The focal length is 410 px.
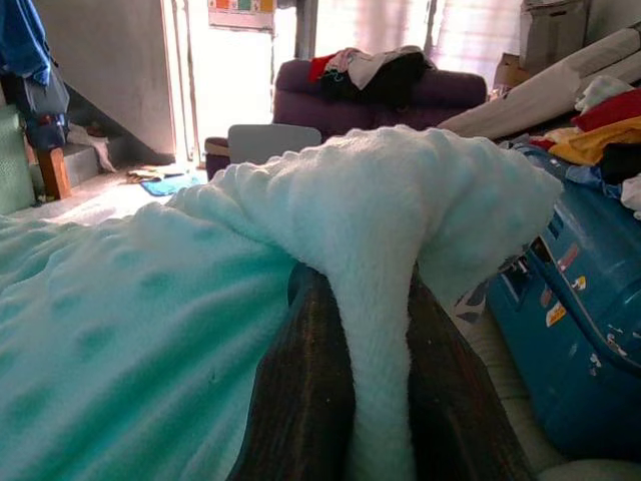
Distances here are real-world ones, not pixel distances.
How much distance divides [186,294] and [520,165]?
0.115 m

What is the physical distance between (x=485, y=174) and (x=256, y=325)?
0.264 ft

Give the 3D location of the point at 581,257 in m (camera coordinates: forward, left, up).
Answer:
(0.589, -0.374, -0.028)

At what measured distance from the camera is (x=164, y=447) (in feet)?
0.263

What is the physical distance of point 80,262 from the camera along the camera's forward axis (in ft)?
0.418

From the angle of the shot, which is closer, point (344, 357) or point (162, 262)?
point (344, 357)

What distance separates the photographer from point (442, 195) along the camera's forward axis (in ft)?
0.349

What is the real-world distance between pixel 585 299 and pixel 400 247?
598 millimetres

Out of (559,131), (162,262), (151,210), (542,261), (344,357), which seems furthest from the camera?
(559,131)

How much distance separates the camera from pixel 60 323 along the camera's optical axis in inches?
4.13

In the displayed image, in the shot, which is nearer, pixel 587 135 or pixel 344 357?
pixel 344 357

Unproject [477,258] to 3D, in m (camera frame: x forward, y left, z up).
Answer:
(0.125, -0.048, -0.006)

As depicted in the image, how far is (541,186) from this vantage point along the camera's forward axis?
14.3cm

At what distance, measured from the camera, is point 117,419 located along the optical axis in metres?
0.083

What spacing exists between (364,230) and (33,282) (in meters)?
0.121

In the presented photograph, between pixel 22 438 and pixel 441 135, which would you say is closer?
pixel 22 438

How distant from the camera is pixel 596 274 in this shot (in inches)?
21.56

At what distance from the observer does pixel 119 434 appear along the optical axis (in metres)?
0.081

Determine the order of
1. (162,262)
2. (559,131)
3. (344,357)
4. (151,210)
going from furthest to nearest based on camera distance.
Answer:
(559,131) → (151,210) → (162,262) → (344,357)

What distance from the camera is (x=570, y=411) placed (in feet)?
1.811

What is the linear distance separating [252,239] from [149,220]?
1.83 inches

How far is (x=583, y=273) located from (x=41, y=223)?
0.630 metres

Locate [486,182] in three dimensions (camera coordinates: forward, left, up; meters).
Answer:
(0.123, -0.049, 0.016)
